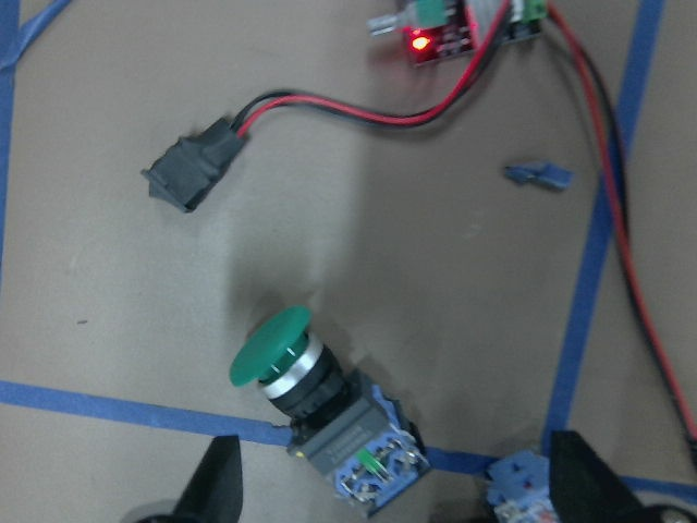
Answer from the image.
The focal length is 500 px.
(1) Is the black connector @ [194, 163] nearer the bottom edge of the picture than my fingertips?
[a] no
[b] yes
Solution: [a]
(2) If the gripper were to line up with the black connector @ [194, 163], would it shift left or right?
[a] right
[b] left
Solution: [b]
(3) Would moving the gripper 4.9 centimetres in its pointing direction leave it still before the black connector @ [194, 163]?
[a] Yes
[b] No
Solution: [b]
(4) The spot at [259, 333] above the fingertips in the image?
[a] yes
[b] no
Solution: [a]
